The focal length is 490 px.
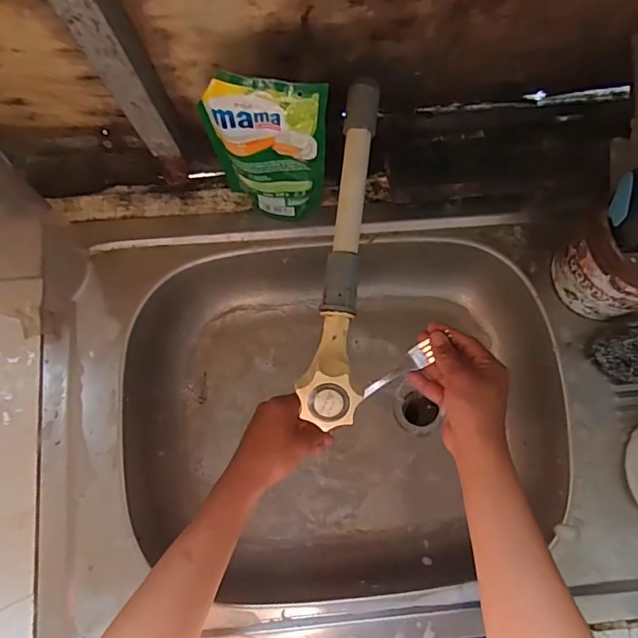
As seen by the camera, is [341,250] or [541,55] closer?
[341,250]

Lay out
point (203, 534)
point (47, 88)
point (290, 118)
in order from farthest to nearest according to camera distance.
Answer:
point (47, 88) > point (290, 118) > point (203, 534)

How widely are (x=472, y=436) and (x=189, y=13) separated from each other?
1.342ft

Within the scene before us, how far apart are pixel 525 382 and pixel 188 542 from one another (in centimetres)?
41.2

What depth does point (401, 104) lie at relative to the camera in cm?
55.5

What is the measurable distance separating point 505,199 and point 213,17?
352 millimetres

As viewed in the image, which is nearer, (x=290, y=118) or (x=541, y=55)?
(x=290, y=118)

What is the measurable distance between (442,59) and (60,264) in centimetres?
44.7

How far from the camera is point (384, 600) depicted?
1.513ft

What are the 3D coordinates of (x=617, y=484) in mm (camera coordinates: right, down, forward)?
(316, 176, 490)

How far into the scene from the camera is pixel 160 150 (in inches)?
20.72

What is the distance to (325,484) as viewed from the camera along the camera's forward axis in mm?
590

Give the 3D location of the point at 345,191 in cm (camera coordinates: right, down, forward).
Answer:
(2.5, -10.8, 43.8)

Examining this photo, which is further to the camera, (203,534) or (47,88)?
(47,88)

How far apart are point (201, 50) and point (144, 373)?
1.064 ft

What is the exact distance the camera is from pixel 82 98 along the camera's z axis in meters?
0.499

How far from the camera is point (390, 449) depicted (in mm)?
600

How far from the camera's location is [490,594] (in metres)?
0.355

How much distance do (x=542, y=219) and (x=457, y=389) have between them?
26.2 centimetres

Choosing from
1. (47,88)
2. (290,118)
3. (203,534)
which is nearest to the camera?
(203,534)

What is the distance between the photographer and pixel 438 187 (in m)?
0.538

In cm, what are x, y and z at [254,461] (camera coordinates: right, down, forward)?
(-5.9, 13.6, 45.3)

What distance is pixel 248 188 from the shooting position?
0.541m
